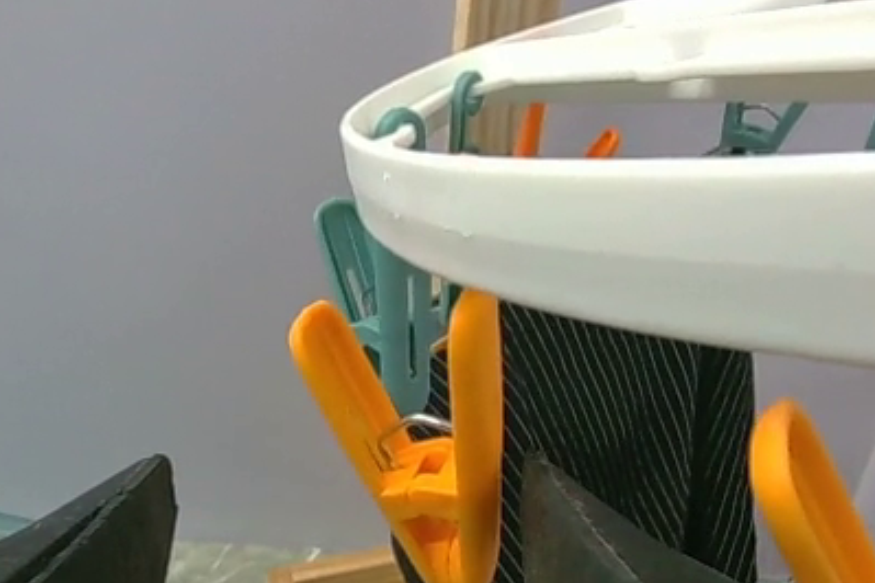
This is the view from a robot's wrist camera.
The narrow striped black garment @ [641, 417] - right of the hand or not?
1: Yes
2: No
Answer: 1
